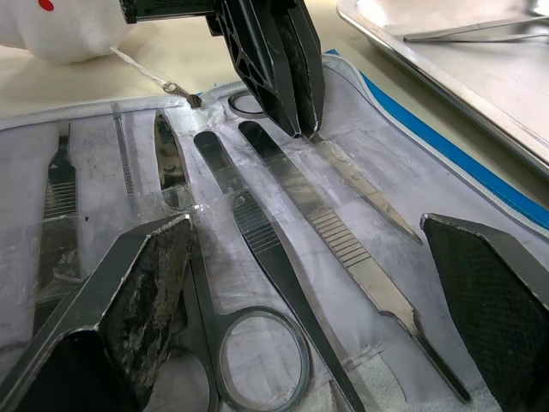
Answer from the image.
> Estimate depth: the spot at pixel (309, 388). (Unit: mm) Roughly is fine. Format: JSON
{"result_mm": 77}
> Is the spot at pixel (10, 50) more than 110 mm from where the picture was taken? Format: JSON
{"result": true}
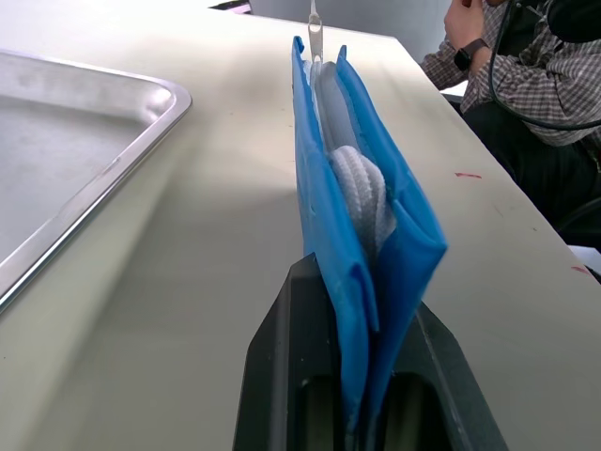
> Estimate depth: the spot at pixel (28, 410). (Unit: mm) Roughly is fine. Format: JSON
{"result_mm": 111}
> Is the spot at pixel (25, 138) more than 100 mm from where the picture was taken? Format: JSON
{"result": true}
